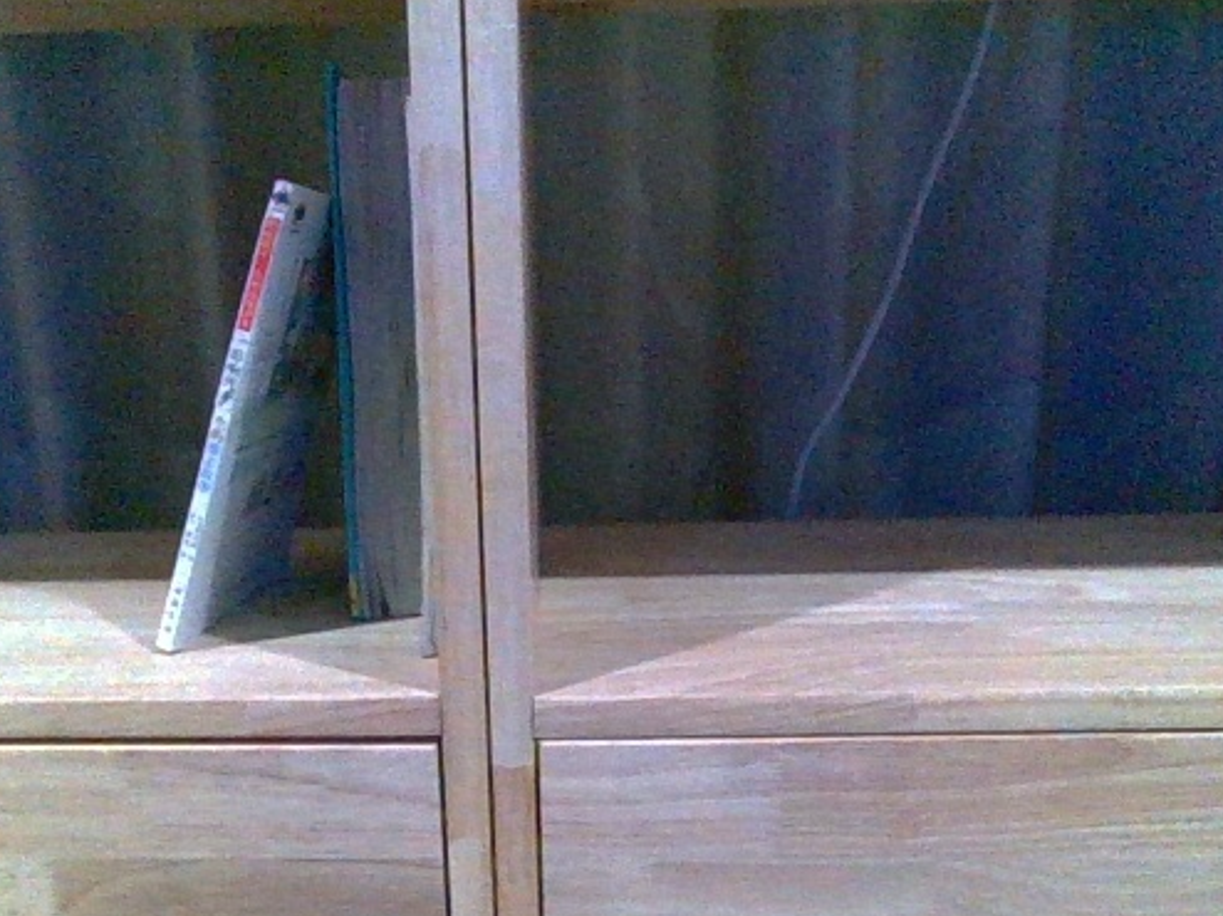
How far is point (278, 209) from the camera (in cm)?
38.9
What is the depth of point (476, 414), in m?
0.36
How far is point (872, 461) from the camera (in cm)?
73.6
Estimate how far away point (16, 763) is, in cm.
40.5
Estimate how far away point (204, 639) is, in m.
0.46
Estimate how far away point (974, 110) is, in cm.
66.4
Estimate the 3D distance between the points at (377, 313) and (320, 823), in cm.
23.2
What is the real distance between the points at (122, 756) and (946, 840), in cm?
33.9
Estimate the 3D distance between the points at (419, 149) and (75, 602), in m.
0.27
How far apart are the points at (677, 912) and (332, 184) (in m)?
0.35
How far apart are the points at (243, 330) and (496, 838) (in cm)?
23.7
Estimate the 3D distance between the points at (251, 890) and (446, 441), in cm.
20.5
